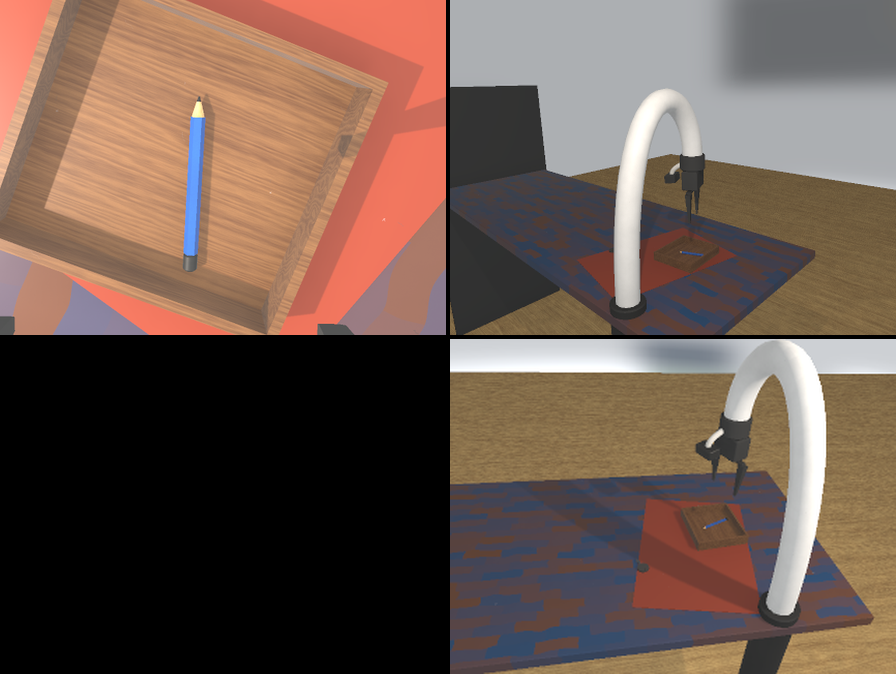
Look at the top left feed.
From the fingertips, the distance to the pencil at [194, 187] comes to 119 millimeters.
